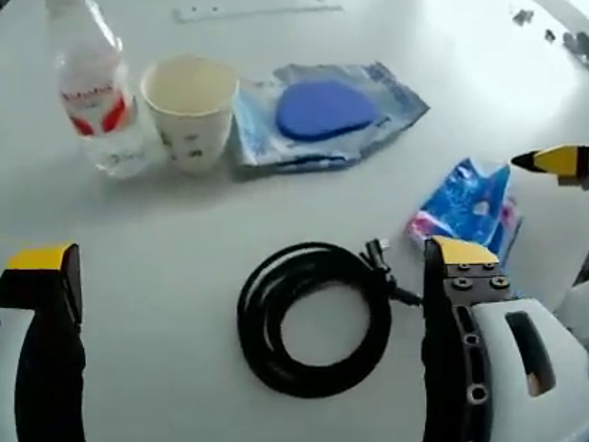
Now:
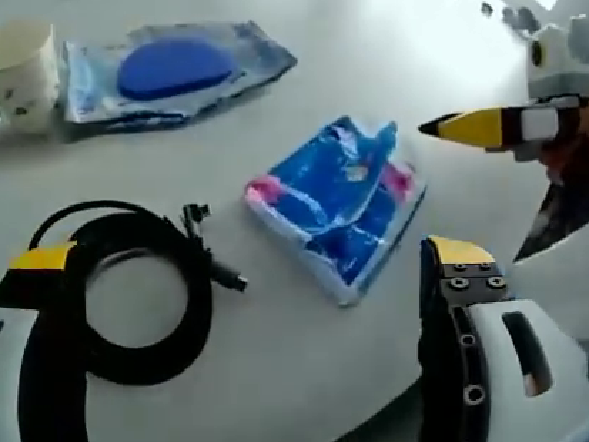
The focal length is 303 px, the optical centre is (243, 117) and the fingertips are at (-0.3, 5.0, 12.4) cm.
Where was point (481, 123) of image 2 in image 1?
[563, 157]
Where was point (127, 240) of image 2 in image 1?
[321, 274]
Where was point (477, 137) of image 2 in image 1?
[559, 168]
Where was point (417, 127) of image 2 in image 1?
[510, 160]
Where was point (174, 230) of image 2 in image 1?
[362, 263]
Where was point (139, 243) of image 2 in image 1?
[331, 276]
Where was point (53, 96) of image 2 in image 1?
[226, 138]
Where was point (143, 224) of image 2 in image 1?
[337, 259]
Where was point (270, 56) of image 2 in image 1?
[406, 101]
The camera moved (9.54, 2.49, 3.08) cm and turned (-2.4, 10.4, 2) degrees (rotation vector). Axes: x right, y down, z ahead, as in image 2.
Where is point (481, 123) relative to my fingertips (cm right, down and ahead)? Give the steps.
Match in image 1: (563, 157)
Lens distortion: too large to triangulate
Depth by eye ≈ 16.1 cm
Right of the camera ≈ 16.4 cm
Down from the camera ≈ 0.4 cm
From the fingertips = (right, down, depth) − fingertips = (16.4, 0.4, 16.1) − (-0.3, 5.0, 12.4) = (16.7, -4.6, 3.7) cm
Would closing now pinch that exact spot? no
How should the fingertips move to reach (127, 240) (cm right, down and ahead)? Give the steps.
Match in image 1: (321, 274)
Lens distortion: too large to triangulate
Depth by eye ≈ 16.9 cm
Right of the camera ≈ -7.3 cm
Down from the camera ≈ 7.7 cm
From the fingertips = (right, down, depth) − fingertips = (-7.3, 7.7, 16.9) − (-0.3, 5.0, 12.4) = (-7.0, 2.7, 4.5) cm
Would closing now pinch that exact spot? no
